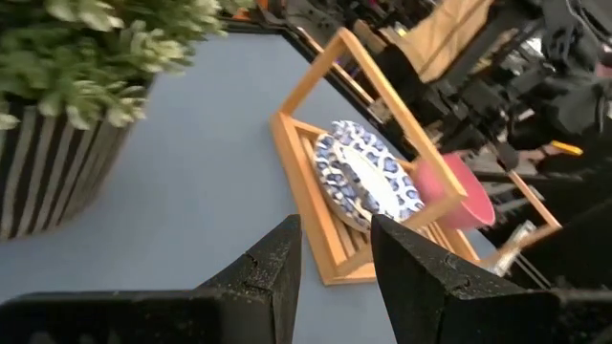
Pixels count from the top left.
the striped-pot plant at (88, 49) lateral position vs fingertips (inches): left: 3.6
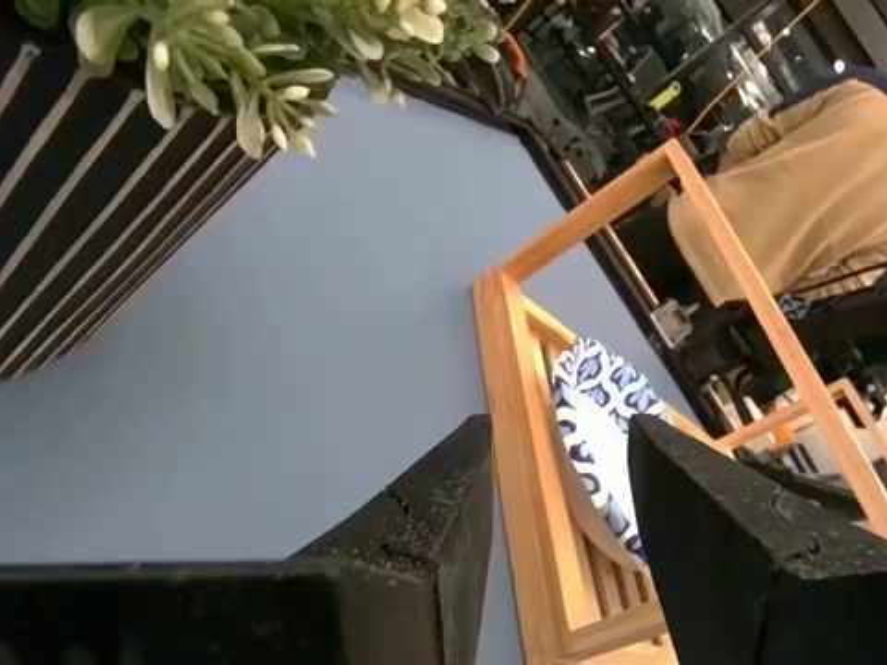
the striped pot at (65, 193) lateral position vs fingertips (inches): left: 3.7
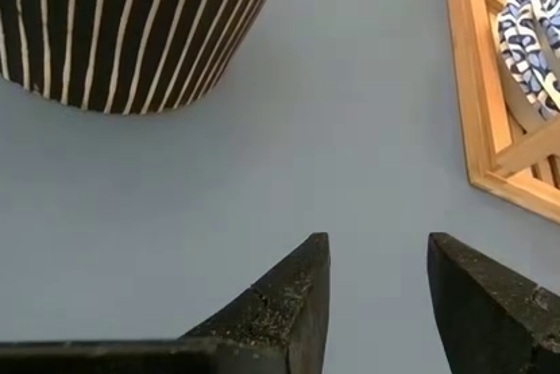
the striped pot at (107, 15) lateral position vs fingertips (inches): left: 3.5
